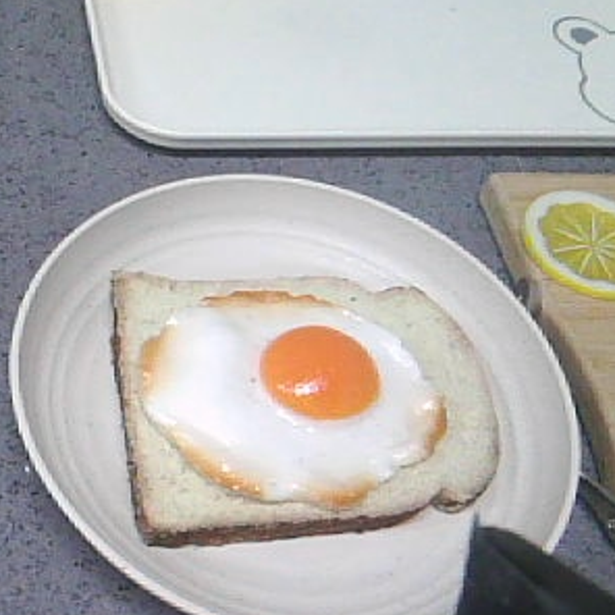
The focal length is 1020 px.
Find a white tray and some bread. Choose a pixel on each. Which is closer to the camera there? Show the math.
White tray: pixel (318, 28), depth ≈ 52.0 cm
Bread: pixel (185, 510), depth ≈ 32.3 cm
Comparison: 32.3 < 52.0
Closer: bread
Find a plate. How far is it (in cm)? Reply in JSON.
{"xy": [375, 589], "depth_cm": 33.2}
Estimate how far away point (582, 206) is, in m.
0.44
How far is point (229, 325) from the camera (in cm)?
36.1
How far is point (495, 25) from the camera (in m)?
0.55
